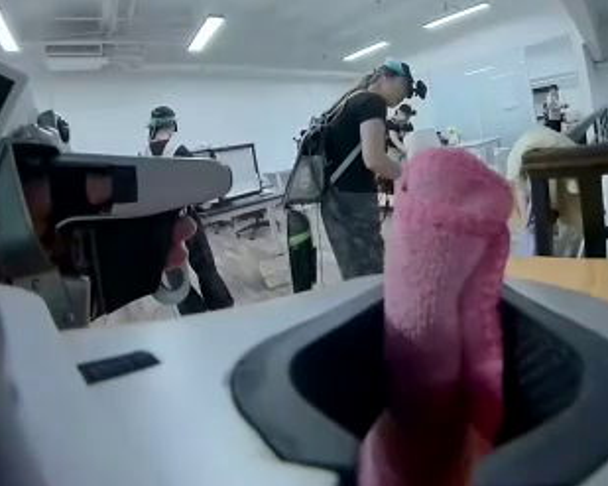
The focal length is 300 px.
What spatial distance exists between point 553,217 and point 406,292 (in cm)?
87.0

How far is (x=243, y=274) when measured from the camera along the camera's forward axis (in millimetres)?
3275

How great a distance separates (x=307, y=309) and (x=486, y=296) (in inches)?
1.93

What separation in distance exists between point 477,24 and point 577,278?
216.97 inches

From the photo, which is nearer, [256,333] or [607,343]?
[607,343]

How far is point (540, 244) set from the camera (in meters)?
0.675

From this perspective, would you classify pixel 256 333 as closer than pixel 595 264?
Yes

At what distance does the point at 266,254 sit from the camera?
3647 mm

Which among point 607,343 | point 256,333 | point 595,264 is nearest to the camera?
point 607,343

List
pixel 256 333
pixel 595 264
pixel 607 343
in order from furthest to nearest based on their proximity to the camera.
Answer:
pixel 595 264 > pixel 256 333 > pixel 607 343

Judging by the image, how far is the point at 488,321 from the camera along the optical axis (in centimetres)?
7.7

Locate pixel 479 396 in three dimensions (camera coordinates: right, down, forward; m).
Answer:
(0.046, 0.050, 0.082)

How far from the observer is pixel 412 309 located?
0.252 feet

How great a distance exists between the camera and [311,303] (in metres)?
0.092

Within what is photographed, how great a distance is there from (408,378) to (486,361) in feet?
0.076

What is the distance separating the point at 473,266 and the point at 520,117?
5.220 meters

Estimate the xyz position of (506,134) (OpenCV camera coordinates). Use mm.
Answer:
(3269, -1641, 3894)

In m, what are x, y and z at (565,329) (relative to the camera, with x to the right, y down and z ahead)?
(0.058, 0.027, 0.056)

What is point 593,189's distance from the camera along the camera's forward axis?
488 mm

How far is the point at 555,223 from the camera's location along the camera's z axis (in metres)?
0.658

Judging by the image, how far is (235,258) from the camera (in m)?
3.746

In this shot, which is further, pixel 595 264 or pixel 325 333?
pixel 595 264

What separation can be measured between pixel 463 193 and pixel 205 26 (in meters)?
4.309
